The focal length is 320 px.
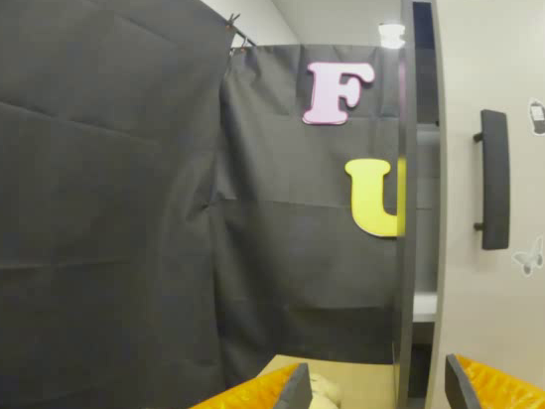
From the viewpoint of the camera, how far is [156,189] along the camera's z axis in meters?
0.990

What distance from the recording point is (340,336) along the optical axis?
3.330 ft

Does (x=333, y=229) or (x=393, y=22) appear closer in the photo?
(x=333, y=229)

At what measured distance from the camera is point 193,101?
1.151m

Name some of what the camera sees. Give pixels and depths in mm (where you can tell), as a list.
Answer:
- cabinet (409, 212)
- door (527, 203): 261 mm

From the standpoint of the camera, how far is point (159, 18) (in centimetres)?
91.2

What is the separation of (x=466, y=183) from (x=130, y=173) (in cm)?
89.1

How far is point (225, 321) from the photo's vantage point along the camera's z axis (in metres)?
1.112

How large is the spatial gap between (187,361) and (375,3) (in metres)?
3.227

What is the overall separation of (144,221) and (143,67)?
55.4 cm

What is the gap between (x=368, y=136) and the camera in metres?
1.209

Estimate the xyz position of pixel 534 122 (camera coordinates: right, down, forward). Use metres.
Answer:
(0.294, -0.110, 0.261)

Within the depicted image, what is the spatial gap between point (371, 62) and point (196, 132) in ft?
2.852

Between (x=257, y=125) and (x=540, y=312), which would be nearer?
(x=540, y=312)

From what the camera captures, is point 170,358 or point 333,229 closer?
point 170,358

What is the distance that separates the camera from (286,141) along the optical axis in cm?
124.7

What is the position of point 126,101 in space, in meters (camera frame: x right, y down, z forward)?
(-0.474, -0.338, 0.864)

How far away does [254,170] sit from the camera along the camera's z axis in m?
1.220
